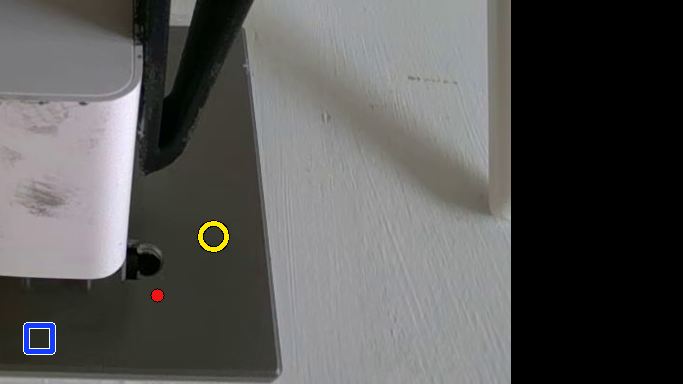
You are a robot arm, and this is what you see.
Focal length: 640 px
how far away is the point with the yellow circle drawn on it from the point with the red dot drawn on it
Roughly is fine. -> 2 centimetres
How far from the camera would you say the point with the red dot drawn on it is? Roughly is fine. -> 13 centimetres
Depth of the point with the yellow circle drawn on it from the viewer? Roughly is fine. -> 14 centimetres
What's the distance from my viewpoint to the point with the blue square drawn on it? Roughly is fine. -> 12 centimetres
